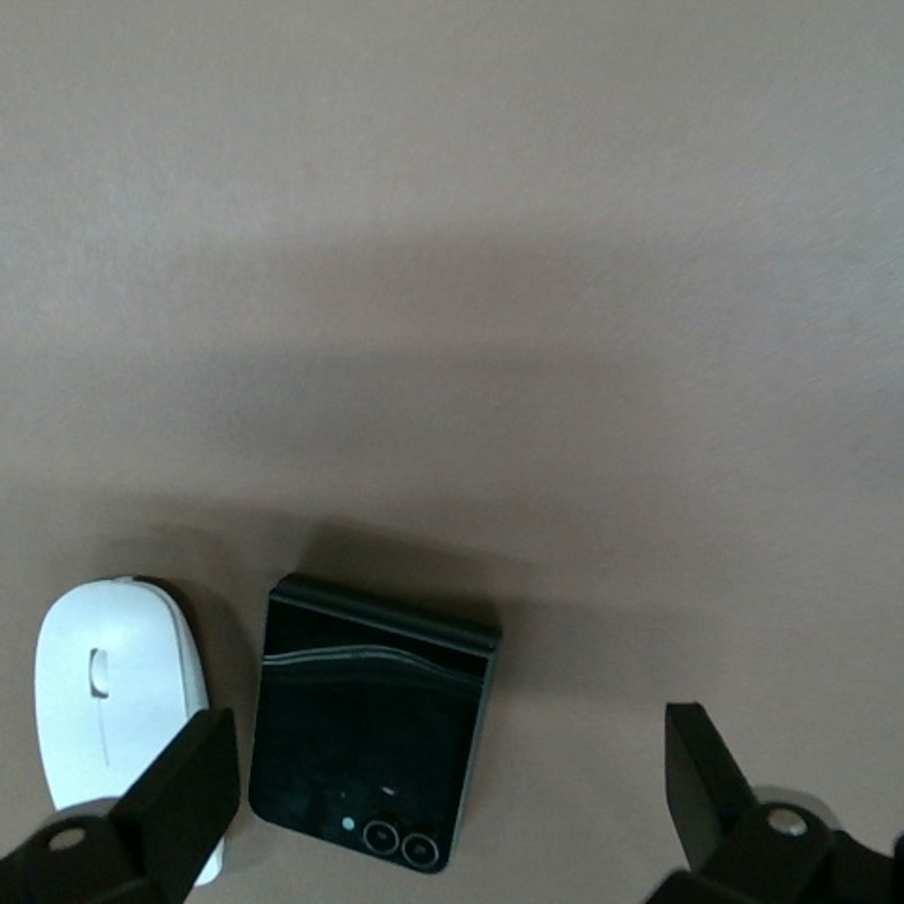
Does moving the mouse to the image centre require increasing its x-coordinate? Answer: yes
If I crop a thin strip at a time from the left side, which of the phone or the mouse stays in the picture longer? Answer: the phone
